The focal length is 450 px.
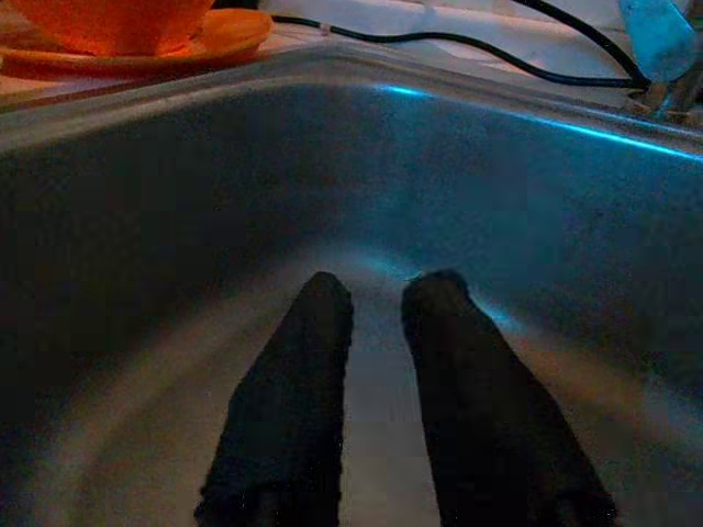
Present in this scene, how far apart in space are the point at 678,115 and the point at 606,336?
144mm

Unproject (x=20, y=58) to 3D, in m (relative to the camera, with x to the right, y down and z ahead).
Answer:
(-0.200, -0.120, 0.267)

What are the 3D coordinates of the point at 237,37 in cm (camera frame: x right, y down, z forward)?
(-8.8, -16.9, 34.0)

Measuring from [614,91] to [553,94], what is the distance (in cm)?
5.0

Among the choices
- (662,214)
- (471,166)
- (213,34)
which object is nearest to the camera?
(662,214)

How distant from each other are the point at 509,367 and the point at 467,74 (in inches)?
12.65

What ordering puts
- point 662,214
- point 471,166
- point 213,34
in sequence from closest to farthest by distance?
1. point 662,214
2. point 471,166
3. point 213,34

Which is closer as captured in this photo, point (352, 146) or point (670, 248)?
point (670, 248)

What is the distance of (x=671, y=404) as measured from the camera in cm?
28.2

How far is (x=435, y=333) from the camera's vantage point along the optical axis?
7.9 cm

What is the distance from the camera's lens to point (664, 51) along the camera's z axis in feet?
0.759

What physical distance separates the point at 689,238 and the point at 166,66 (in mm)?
333

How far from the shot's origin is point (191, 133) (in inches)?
10.60

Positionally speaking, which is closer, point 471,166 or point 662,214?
point 662,214

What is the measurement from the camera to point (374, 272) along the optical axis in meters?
0.370

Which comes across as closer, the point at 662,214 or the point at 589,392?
the point at 662,214

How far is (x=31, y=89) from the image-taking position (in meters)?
0.246

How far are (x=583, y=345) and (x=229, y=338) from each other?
9.96 inches

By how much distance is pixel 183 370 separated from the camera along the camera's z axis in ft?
0.992

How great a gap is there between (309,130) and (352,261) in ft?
0.374

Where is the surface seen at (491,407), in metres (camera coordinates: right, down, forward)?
(0.019, 0.021, 0.061)

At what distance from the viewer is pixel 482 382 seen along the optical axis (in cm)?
6.4

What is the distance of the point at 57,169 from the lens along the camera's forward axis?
21.7 cm
